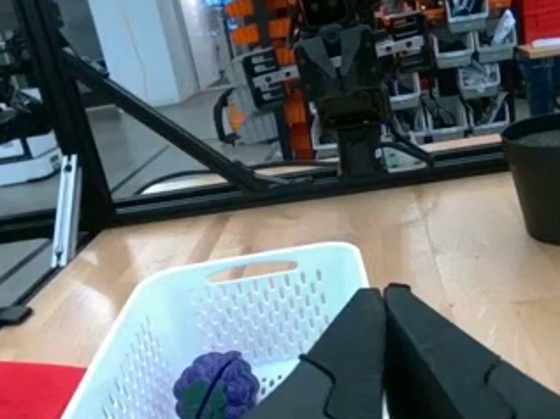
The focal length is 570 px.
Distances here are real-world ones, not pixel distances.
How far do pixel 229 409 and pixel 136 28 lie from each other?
15.861 ft

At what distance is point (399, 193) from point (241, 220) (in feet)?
0.650

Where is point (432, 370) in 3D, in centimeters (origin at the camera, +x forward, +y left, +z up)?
(6.9, -1.9, -2.0)

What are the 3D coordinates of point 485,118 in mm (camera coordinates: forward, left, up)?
(2140, -799, 354)

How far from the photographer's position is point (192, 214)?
75.7 centimetres

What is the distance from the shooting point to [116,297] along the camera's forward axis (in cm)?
56.7

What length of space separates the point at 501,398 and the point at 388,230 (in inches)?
21.26

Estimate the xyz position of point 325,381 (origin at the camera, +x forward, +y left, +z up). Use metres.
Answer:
(0.067, -0.006, -0.020)

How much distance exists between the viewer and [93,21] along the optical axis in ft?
15.578

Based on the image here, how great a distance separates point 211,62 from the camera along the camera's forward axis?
4.890 metres

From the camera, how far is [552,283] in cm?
43.4

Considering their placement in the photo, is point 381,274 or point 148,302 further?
point 381,274

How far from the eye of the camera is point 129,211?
77.7 cm

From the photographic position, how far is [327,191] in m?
0.726

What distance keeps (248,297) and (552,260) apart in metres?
0.267

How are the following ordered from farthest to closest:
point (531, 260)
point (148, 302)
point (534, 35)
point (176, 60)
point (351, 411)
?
point (176, 60), point (534, 35), point (531, 260), point (148, 302), point (351, 411)

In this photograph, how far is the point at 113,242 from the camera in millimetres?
725

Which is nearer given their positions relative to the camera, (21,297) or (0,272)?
(21,297)

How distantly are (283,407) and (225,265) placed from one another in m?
0.331

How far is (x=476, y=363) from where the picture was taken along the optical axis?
7.0cm

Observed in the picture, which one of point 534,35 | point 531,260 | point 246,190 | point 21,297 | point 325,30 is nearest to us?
point 531,260

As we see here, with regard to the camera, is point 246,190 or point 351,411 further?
point 246,190

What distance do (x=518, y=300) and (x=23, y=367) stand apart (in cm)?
37.5
